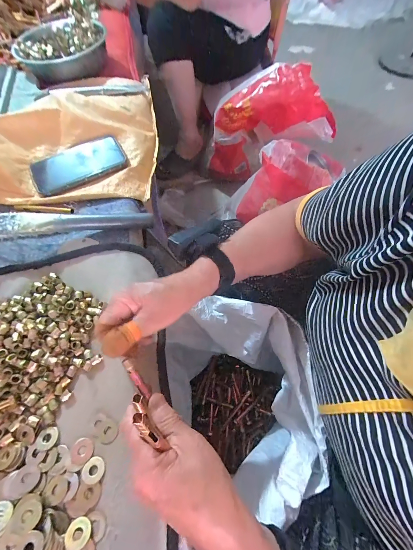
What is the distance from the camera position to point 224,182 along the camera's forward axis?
1103 millimetres

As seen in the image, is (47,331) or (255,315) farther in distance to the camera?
(255,315)

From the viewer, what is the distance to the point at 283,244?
334mm

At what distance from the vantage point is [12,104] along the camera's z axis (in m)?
0.492

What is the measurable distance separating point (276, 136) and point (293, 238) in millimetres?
708

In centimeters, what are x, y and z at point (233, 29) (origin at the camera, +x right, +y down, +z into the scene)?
(8.9, -79.6, 77.8)

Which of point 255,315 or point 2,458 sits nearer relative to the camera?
point 2,458

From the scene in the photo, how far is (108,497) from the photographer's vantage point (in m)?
0.228

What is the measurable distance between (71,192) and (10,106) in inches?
10.89

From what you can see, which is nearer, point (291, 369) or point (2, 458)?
point (2, 458)

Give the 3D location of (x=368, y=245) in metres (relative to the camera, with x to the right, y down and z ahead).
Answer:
(0.163, -0.029, 0.242)

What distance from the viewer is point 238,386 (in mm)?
549

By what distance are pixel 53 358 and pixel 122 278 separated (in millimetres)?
126

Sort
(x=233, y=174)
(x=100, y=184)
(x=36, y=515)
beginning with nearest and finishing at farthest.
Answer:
(x=36, y=515)
(x=100, y=184)
(x=233, y=174)

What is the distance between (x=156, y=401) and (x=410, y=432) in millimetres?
212

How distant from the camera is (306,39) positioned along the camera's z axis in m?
1.846

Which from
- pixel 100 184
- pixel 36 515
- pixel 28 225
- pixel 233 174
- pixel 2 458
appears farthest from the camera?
pixel 233 174

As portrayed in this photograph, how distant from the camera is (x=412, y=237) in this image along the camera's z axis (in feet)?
0.598

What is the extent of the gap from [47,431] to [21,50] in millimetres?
737

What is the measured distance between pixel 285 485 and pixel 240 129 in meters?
0.930

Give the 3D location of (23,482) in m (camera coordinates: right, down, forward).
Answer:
(-0.175, 0.198, 0.229)

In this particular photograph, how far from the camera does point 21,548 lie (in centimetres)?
19.9

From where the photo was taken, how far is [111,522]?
8.60 inches
